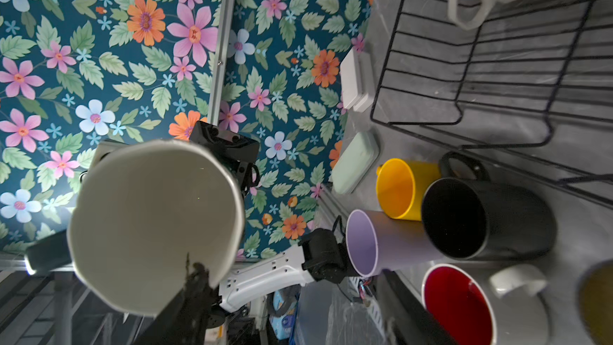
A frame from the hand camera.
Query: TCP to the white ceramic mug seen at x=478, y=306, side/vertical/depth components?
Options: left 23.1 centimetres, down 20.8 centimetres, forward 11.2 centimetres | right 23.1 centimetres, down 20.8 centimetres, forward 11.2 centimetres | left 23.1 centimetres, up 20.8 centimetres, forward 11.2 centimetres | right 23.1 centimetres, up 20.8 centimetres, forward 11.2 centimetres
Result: right 23.1 centimetres, down 20.8 centimetres, forward 11.2 centimetres
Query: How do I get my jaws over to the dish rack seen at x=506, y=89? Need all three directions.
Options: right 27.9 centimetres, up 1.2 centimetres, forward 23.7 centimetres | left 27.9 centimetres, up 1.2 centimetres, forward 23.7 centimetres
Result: right 27.9 centimetres, up 1.2 centimetres, forward 23.7 centimetres
